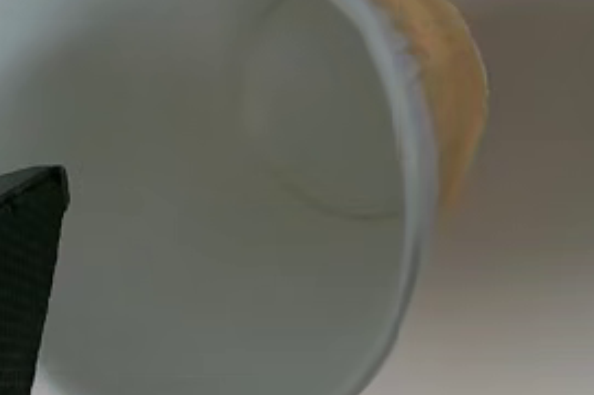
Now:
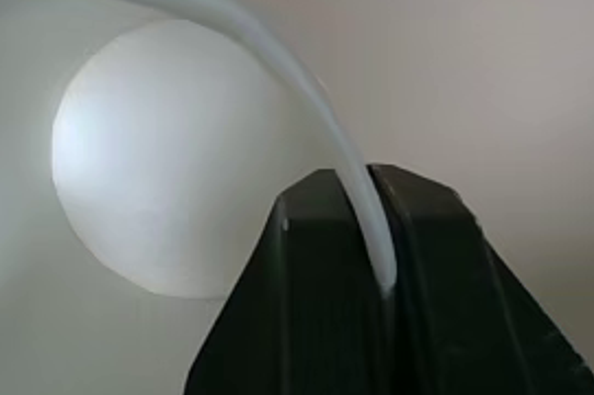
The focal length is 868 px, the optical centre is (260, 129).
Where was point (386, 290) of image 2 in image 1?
on the gripper
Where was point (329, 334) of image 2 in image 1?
on the gripper
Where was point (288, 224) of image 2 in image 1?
on the gripper
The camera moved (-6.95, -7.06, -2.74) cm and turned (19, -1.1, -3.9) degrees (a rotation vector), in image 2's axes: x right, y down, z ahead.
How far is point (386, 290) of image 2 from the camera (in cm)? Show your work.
Match in image 1: it moves with the camera, so can't triangulate
Depth by eye: about 7.2 cm
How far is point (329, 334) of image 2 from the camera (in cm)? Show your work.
Match in image 1: it moves with the camera, so can't triangulate
Depth by eye: about 6.5 cm
